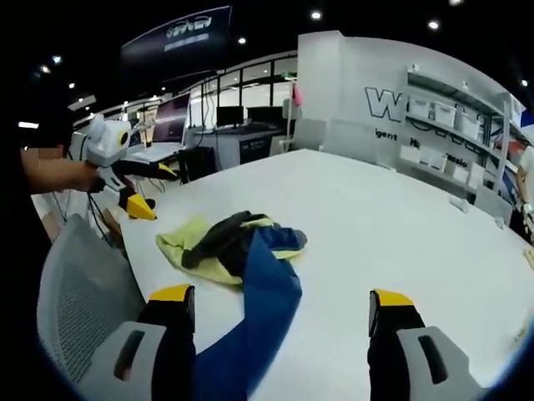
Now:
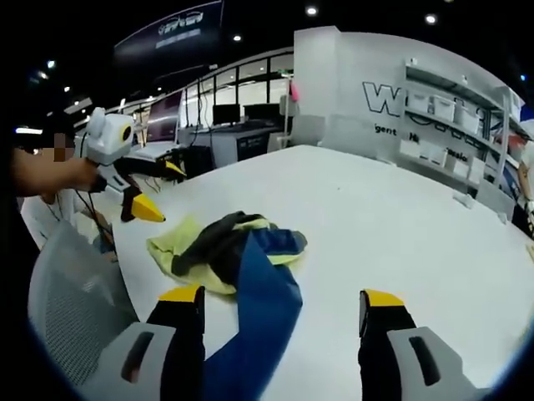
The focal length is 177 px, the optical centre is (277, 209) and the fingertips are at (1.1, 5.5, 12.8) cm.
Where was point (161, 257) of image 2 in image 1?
[171, 252]
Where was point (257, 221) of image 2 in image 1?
[262, 220]
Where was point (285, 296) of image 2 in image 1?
[287, 286]
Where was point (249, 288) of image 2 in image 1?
[255, 279]
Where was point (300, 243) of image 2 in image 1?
[301, 241]
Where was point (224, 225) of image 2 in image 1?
[231, 223]
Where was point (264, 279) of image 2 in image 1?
[269, 271]
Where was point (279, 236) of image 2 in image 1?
[281, 233]
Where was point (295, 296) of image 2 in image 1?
[296, 287]
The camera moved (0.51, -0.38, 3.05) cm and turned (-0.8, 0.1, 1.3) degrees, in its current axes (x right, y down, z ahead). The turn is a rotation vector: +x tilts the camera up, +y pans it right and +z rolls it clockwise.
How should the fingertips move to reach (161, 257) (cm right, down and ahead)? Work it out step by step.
In image 1: (171, 252)
Lens distortion: too large to triangulate
Estimated depth: about 25.7 cm
Right of the camera: about -20.6 cm
Down from the camera: about 8.7 cm
From the fingertips = (right, down, depth) - fingertips = (-20.6, 8.7, 25.7) - (1.1, 5.5, 12.8) = (-21.7, 3.2, 12.9) cm
Between the fingers? no
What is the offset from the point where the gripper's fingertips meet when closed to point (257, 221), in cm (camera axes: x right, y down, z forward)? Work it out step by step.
In image 1: (262, 220)
Lens distortion: small
Corrected for the turn = (262, 220) rotated by (0.8, -0.1, -1.3) degrees = (262, 218)
Disparity in x = 262 - 257 = 5 px, too small to triangulate
Estimated depth: about 29.2 cm
Right of the camera = (x - centre x) * depth / focal length = (257 - 277) * 29.2 / 177 = -3.3 cm
Down from the camera = (y - centre y) * depth / focal length = (221 - 209) * 29.2 / 177 = 2.0 cm
From the fingertips = (right, down, depth) - fingertips = (-3.3, 2.0, 29.2) - (1.1, 5.5, 12.8) = (-4.4, -3.5, 16.4) cm
Between the fingers? no
